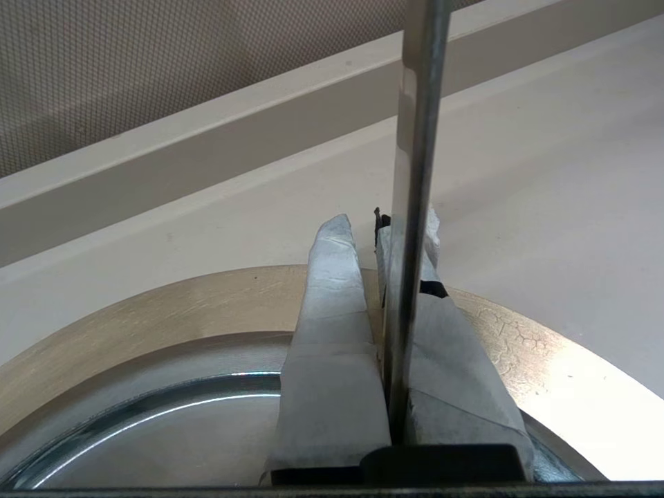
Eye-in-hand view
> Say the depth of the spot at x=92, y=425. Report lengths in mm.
Looks like 128 millimeters.
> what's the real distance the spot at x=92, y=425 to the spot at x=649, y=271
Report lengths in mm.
Looks like 174 millimeters.
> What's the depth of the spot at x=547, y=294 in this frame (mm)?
138 millimeters from the camera.
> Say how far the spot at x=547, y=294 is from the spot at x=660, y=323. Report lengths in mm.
Somewhere around 31 millimeters.
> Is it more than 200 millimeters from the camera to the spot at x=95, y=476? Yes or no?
No.
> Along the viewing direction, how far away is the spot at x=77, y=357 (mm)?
About 135 millimeters from the camera.
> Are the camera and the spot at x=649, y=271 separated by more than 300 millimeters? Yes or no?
No.
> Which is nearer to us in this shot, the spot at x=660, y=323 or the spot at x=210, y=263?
The spot at x=660, y=323 is the nearer one.
